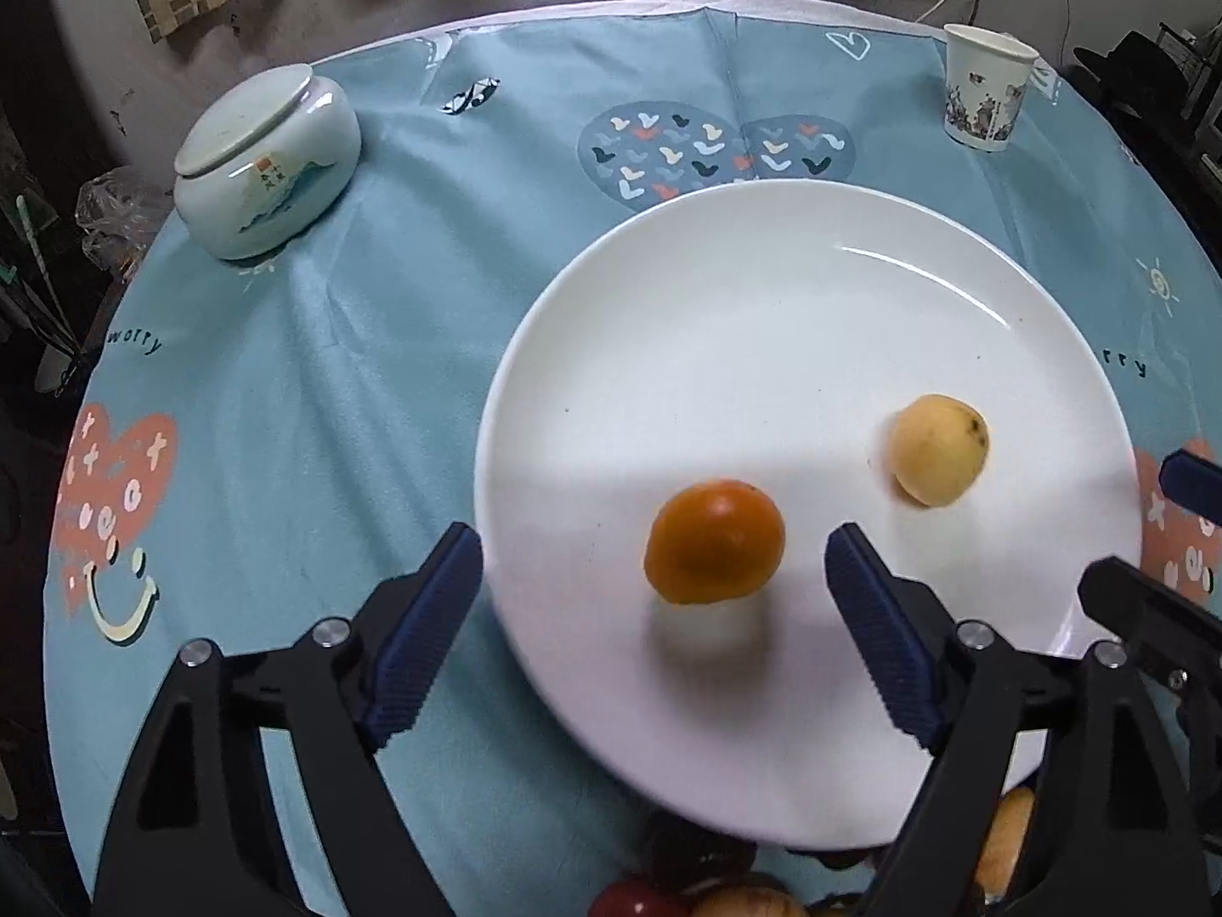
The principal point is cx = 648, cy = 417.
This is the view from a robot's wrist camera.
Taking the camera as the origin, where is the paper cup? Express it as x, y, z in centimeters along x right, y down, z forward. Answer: (22.1, -21.0, 23.9)
